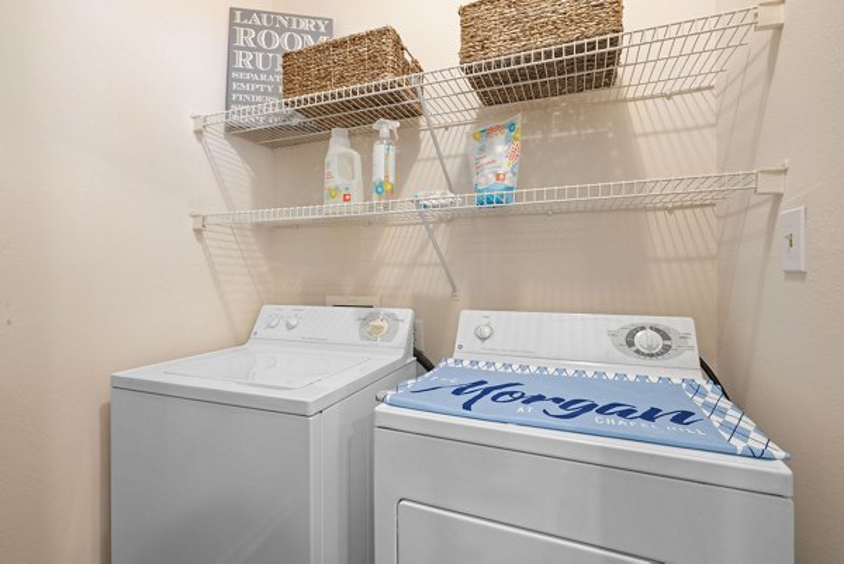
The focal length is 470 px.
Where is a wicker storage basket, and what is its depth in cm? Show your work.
Location: (353, 72)
Opposite edges: (282, 79), (421, 71)
Size in pixels = √((421 - 282)² + (79 - 71)²) = 139 px
Actual size ≈ 36.5 cm
Depth = focal length · actual size / size in pixels = 470 · 36.5 / 139 = 123.4 cm
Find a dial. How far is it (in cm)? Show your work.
Location: (649, 341)
Opposite edges: (612, 338), (687, 345)
Size in pixels = √((687 - 612)² + (345 - 338)²) = 75 px
Actual size ≈ 16.8 cm
Depth = focal length · actual size / size in pixels = 470 · 16.8 / 75 = 105.3 cm
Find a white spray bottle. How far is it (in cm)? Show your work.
Location: (384, 161)
Opposite edges: (383, 200), (386, 120)
Size in pixels = √((386 - 383)² + (200 - 120)²) = 80 px
Actual size ≈ 21.1 cm
Depth = focal length · actual size / size in pixels = 470 · 21.1 / 80 = 124.0 cm
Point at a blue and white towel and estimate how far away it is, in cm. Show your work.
Location: (591, 404)
Opposite edges: (400, 384), (788, 454)
Size in pixels = √((788 - 400)² + (454 - 384)²) = 394 px
Actual size ≈ 69.8 cm
Depth = focal length · actual size / size in pixels = 470 · 69.8 / 394 = 83.3 cm
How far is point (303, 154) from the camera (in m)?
1.60
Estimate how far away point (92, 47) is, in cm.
109.4
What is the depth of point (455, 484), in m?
0.77
